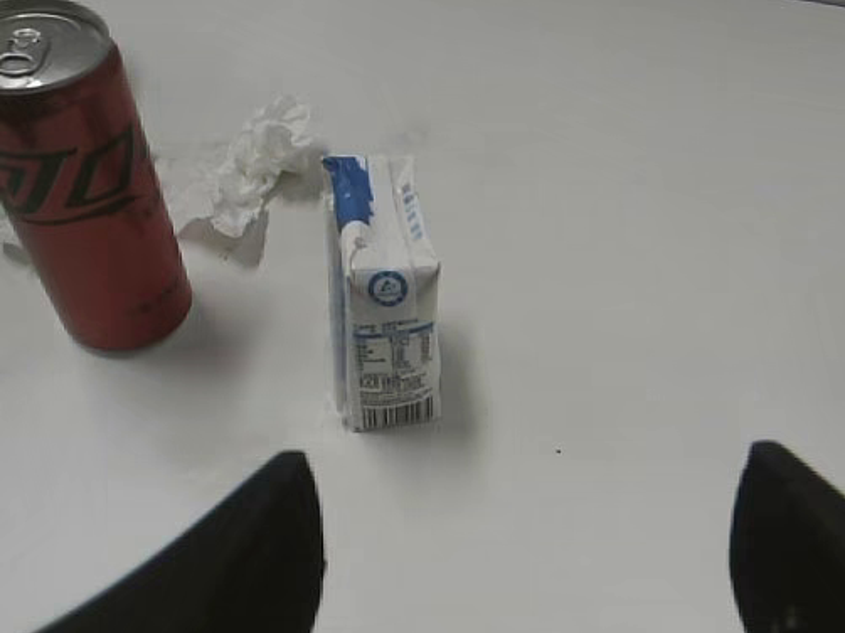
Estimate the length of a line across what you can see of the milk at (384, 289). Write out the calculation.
Actual span ≈ 11.3 cm
Endpoints: (378, 157), (392, 426)
Apparent span = sqrt((392 - 378)^2 + (426 - 157)^2) = 269 px
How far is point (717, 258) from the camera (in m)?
0.457
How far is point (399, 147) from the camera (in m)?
0.481
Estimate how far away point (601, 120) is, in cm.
52.1
